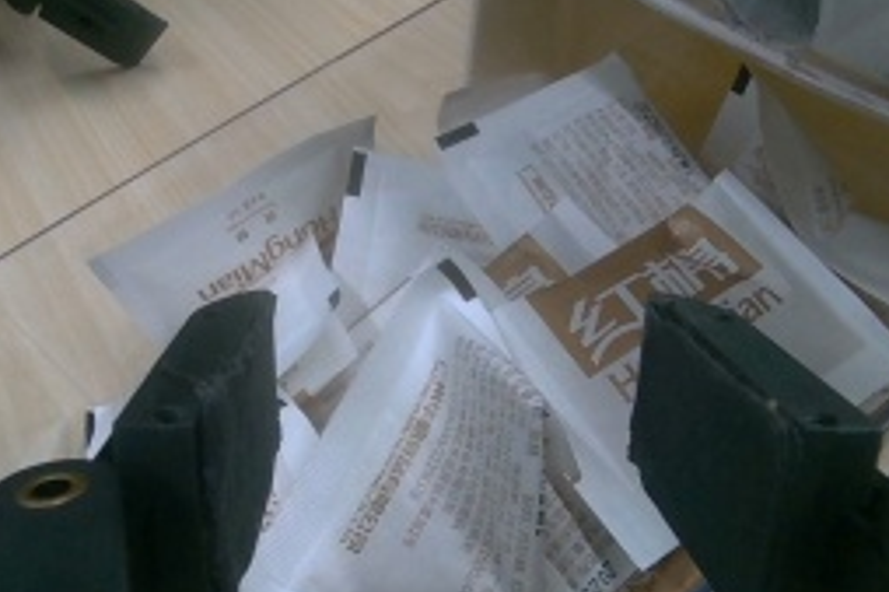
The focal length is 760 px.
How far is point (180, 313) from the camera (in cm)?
17.1
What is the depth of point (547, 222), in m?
0.156
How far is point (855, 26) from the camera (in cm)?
10.0
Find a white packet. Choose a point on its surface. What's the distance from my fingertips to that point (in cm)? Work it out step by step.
Where the fingertips would meet: pixel (447, 338), depth ≈ 11.2 cm
White packet: pixel (575, 145), depth ≈ 16.6 cm
Forward = object depth - fingertip depth = 16.6 - 11.2 = 5.4 cm
Right of the fingertips ≈ 3.2 cm
Down from the fingertips ≈ -3.9 cm
Distance = sqrt(forward^2 + right^2 + down^2) = sqrt(5.4^2 + 3.2^2 + (-3.9)^2) = 7.4 cm
